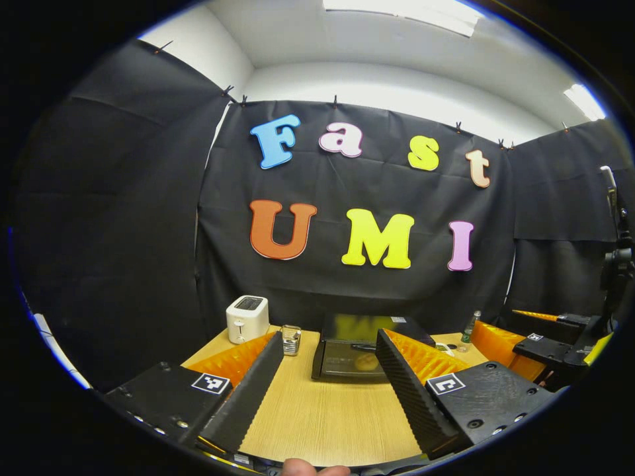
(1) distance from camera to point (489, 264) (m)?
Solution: 0.906 metres.
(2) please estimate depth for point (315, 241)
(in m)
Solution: 0.997 metres.
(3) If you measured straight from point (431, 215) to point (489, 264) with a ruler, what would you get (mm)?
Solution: 505 millimetres.
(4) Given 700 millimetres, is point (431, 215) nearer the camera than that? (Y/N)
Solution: N.
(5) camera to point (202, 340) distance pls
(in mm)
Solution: 889 millimetres.
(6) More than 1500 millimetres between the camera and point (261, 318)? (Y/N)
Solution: N.
